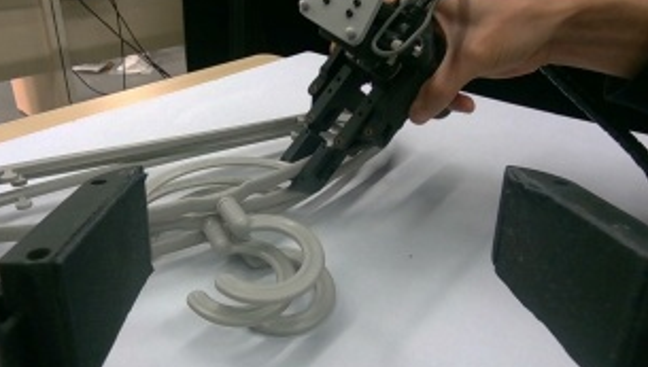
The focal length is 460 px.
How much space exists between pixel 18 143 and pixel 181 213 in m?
0.25

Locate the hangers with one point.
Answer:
(154, 181)

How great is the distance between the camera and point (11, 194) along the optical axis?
11.70 inches

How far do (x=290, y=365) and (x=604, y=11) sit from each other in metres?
0.29

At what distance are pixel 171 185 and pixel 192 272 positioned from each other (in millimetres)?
69

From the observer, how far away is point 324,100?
0.33m

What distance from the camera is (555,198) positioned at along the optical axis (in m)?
0.09

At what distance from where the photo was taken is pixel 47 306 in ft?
0.21

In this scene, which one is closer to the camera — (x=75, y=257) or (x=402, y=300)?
(x=75, y=257)

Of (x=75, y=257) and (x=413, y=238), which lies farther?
(x=413, y=238)

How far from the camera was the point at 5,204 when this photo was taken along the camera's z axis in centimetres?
29.5

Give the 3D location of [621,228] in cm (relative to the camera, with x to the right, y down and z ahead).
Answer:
(4.7, 0.7, 7.7)

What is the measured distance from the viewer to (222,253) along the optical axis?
276 millimetres

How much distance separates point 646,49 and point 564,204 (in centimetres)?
29.0

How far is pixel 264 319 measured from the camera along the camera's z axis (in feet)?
0.78

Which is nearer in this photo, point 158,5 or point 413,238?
point 413,238

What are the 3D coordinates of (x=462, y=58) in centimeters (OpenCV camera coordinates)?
(8.7, -8.0, 29.8)

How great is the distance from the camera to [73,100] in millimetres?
1663
